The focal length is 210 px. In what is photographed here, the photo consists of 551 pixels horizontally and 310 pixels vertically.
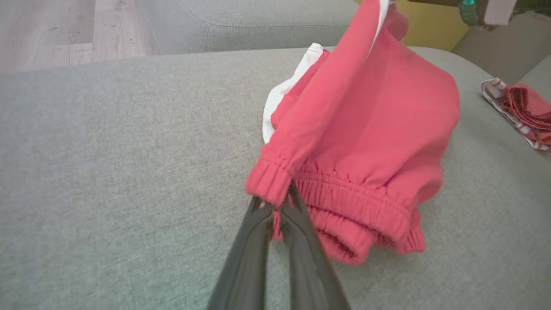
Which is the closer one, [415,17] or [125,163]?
[125,163]

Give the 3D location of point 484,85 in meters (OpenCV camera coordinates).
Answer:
(0.346, -0.131, 0.330)

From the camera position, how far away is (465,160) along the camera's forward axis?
219 millimetres

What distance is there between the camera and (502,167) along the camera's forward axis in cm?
23.1

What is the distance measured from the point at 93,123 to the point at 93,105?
2.4 centimetres

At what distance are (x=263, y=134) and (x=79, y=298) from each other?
14.9 cm

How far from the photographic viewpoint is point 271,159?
0.303ft

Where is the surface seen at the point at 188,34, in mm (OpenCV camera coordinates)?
(-174, -260, 413)

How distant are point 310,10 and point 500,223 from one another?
533 mm

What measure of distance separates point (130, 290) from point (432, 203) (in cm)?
22.4

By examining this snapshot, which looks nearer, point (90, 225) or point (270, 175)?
point (270, 175)

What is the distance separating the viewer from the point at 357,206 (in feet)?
0.34

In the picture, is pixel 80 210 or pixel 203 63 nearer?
pixel 80 210

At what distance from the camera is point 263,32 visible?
43.1 cm

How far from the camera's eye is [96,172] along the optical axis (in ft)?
0.45

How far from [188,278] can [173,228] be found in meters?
0.03

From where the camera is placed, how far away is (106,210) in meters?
0.12

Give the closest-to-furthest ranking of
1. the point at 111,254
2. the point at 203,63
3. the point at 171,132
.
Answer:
the point at 111,254 < the point at 171,132 < the point at 203,63

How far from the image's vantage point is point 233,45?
413mm

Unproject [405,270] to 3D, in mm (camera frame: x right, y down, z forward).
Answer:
(89, 73, 140)

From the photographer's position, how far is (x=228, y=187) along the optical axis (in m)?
0.15

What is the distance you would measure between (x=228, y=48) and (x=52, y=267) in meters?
0.42

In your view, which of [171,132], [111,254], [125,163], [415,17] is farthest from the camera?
[415,17]
